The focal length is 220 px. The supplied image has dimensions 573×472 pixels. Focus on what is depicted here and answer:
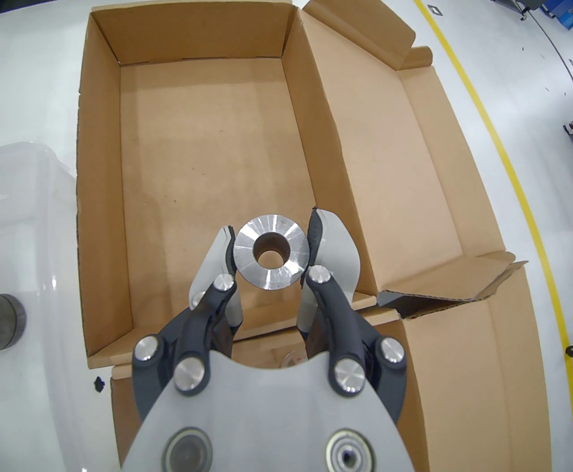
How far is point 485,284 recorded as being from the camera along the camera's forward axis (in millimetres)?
164

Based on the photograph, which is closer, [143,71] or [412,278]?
[412,278]

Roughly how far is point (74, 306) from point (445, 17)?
264.6cm

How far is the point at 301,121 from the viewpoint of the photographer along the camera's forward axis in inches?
9.90

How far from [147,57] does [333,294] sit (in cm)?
33.3

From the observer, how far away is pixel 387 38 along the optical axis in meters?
0.276

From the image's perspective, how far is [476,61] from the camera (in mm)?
1418

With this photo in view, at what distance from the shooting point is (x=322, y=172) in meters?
0.226

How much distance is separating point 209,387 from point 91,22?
32.3cm

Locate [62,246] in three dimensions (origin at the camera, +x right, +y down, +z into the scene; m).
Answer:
(-0.212, 0.017, 0.202)

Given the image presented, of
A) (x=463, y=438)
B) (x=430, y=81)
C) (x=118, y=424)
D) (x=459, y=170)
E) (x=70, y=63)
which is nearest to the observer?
(x=118, y=424)

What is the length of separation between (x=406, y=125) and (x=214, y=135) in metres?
0.257

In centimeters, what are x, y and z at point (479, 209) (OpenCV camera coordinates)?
(29.1, -2.8, 28.9)

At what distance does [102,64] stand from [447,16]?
2531 millimetres

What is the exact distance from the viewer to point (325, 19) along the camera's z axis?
235mm

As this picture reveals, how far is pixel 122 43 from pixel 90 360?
0.311 metres

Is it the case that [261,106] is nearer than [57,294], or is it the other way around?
[57,294]

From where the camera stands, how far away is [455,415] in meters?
0.176

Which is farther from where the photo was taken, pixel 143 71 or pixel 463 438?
pixel 143 71

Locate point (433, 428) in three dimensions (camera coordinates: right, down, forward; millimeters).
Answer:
(128, 163, 157)

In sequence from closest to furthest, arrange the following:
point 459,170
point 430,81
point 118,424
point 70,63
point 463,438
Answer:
point 118,424 → point 463,438 → point 70,63 → point 459,170 → point 430,81

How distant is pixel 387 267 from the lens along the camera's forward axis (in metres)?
0.179

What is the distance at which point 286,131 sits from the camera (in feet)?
0.852
